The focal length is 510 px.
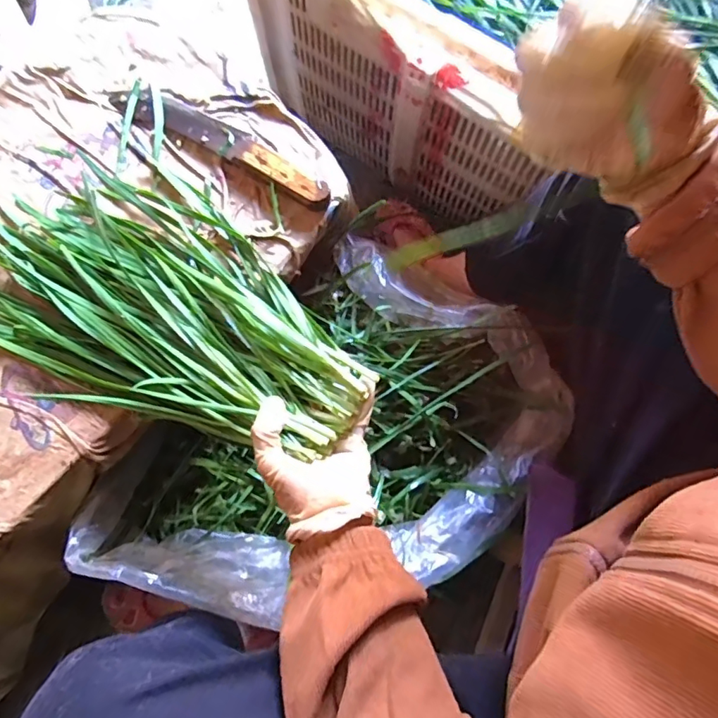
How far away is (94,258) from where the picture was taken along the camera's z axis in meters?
0.497

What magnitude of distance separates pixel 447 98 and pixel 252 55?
1.693ft

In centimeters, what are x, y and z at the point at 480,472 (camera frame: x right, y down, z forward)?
(14.4, 13.5, 62.1)

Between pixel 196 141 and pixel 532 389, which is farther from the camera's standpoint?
pixel 532 389

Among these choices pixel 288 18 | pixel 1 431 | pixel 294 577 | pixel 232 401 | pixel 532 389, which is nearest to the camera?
pixel 294 577

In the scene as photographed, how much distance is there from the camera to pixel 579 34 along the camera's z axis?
22.0cm

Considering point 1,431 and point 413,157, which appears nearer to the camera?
point 1,431

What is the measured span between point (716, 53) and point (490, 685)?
0.615 metres

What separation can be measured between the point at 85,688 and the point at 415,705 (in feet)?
0.639

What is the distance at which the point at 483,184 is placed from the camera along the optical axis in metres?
0.706

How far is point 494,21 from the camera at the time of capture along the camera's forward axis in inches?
24.62

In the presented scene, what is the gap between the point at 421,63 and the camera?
58.7cm

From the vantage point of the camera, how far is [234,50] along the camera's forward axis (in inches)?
38.17

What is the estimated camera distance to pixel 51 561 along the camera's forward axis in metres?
0.561

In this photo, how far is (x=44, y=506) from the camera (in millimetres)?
466

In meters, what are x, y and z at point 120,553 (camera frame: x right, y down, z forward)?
(-0.240, 0.194, 0.502)

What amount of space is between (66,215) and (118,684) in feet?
1.442

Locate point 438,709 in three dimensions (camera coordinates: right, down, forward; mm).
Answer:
(47, 209, 310)

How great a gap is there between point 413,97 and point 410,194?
0.217m

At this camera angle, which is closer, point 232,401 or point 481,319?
point 232,401

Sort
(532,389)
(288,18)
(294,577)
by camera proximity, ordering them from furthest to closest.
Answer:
(288,18) > (532,389) > (294,577)

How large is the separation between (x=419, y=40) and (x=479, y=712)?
24.45 inches

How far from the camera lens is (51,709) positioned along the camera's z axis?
0.288 metres
